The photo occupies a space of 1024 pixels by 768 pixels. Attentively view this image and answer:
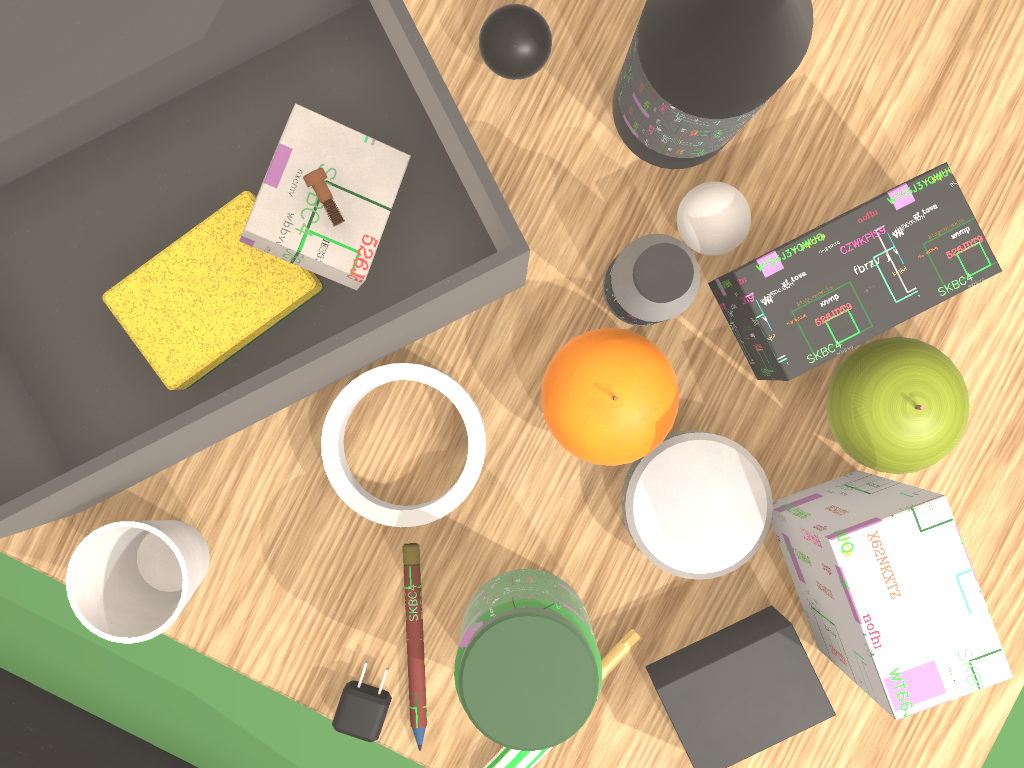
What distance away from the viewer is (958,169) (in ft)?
2.466

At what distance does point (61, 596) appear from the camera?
1416 millimetres

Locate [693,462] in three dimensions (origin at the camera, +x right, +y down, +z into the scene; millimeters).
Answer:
(104, 45, 718)

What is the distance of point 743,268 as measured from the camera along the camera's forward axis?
665mm

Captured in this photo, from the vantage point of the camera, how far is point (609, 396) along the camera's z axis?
680 mm

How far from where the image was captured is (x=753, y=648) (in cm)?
69.9

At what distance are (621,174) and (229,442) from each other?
0.935ft

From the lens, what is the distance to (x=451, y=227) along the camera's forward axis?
749 mm

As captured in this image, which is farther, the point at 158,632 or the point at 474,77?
the point at 474,77

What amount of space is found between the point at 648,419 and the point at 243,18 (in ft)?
1.017

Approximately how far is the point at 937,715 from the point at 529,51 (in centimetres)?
46.2

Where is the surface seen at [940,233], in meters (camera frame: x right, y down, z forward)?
(0.227, -0.080, 0.665)

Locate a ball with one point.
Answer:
[515, 41]

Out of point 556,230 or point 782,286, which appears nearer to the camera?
point 782,286

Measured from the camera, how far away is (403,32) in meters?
0.540

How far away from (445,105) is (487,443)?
270 mm

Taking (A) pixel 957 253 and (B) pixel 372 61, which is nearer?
(A) pixel 957 253

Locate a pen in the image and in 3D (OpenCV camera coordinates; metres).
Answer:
[415,640], at (-0.057, 0.152, 0.744)

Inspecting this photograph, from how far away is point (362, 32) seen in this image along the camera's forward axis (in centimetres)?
74.8
